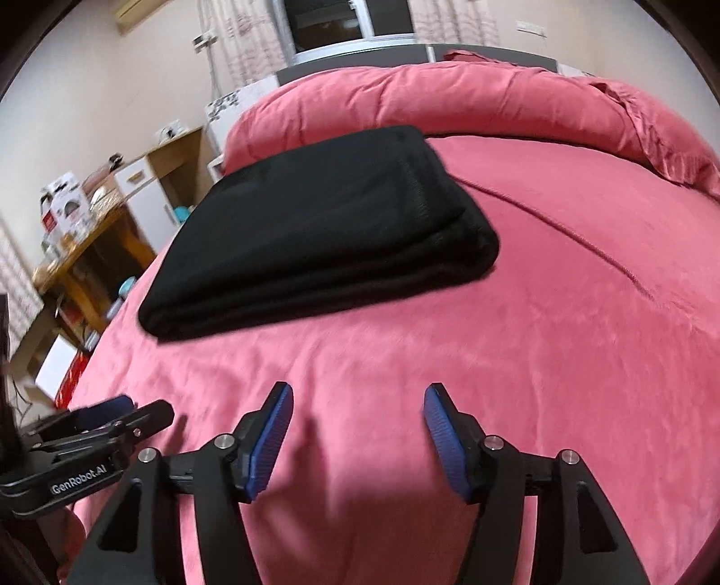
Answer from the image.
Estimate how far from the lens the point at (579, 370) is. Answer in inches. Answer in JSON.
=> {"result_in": 4.9}
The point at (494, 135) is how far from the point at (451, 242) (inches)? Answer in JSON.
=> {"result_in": 21.5}
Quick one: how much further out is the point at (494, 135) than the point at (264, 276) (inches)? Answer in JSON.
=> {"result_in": 11.8}
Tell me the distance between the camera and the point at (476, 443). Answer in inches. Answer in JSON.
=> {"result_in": 3.0}
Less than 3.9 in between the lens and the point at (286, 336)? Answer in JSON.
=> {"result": false}
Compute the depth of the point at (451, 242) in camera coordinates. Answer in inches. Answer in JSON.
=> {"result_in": 6.1}
